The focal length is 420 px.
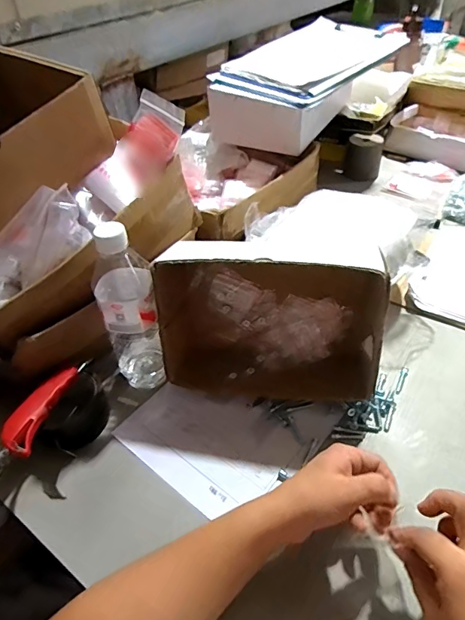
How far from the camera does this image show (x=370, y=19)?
2.232m

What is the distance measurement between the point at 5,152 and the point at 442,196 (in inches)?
32.23

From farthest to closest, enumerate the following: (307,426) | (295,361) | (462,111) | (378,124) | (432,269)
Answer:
(462,111), (378,124), (432,269), (295,361), (307,426)

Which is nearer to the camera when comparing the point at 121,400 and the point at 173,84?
the point at 121,400

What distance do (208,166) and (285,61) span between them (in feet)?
0.814

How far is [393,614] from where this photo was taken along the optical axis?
1.207 ft

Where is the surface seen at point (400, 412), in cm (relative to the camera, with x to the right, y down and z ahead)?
(20.8, 12.6, 52.1)

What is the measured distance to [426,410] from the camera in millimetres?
523

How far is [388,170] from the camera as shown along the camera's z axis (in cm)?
101.3

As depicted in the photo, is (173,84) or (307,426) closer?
(307,426)

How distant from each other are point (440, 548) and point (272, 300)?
0.327 m

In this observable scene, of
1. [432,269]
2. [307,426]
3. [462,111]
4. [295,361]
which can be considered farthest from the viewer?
[462,111]

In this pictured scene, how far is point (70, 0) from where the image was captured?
0.692 meters

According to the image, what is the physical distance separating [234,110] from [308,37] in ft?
0.885

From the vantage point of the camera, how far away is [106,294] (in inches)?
19.84

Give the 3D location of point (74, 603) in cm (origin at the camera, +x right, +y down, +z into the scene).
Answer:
(-12.5, 23.4, 33.5)

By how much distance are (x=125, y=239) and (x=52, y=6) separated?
19.45 inches

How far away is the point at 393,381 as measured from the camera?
0.553 m

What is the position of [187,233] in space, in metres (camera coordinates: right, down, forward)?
(-0.066, -0.113, 0.631)

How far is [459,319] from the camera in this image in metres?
0.633

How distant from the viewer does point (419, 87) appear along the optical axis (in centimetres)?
113.6

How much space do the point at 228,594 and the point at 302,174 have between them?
0.681 m
